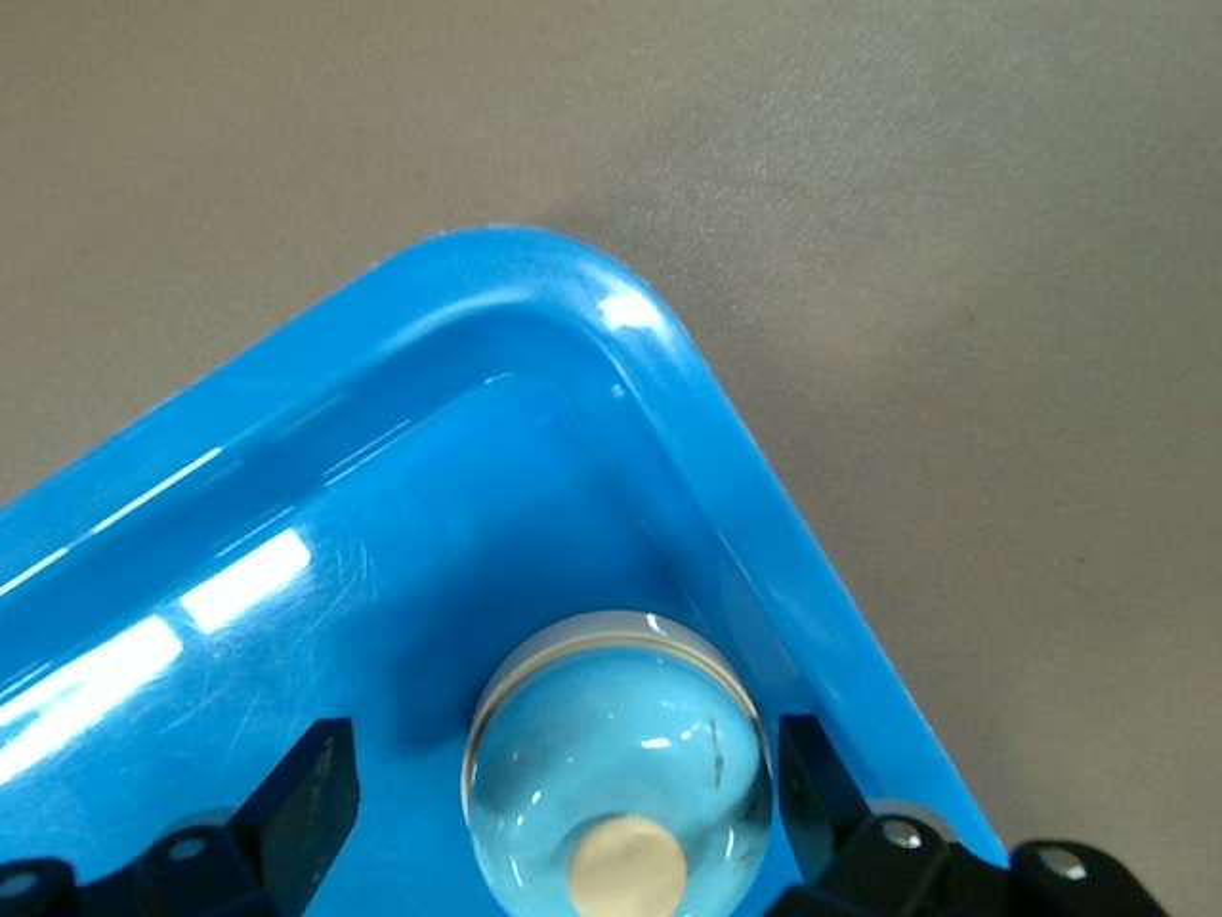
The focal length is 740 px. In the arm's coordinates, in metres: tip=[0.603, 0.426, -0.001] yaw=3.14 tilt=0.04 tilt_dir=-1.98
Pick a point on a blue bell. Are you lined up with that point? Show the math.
Blue bell: pixel (621, 755)
Spot straight below the gripper: (566, 730)
Offset right in the image ≈ 0.011 m
Offset up in the image ≈ 0.012 m, after correcting for the viewing angle (in raw pixels, the point is below the landing spot)
Image right, in the arm's axes = (cos(yaw), sin(yaw)) = (cos(3.14), sin(3.14)) = (-1.000, 0.002)
Image up, in the arm's axes = (-sin(yaw), cos(yaw)) = (-0.002, -1.000)
Move = offset right * image right + offset up * image up = 0.011 * (-1.000, 0.002) + 0.012 * (-0.002, -1.000) = (-0.011, -0.012) m
Target = tip + move = (0.603, 0.426) + (-0.011, -0.012) = (0.592, 0.414) m
Length of the move = sqrt((-0.011)^2 + (-0.012)^2) = 0.016 m
Lined up (within 0.02 m)? 0.016 < 0.02, so yes
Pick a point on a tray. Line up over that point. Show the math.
Tray: pixel (802, 554)
Spot straight below the gripper: (566, 730)
Offset right in the image ≈ 0.044 m
Offset up in the image ≈ 0.045 m
Image right, in the arm's axes = (cos(yaw), sin(yaw)) = (cos(3.14), sin(3.14)) = (-1.000, 0.002)
Image up, in the arm's axes = (-sin(yaw), cos(yaw)) = (-0.002, -1.000)
Move = offset right * image right + offset up * image up = 0.044 * (-1.000, 0.002) + 0.045 * (-0.002, -1.000) = (-0.044, -0.045) m
Target = tip + move = (0.603, 0.426) + (-0.044, -0.045) = (0.559, 0.381) m
Length of the move = sqrt((-0.044)^2 + (-0.045)^2) = 0.063 m
Lined up already (within 0.02 m)? 0.063 >= 0.02, so no
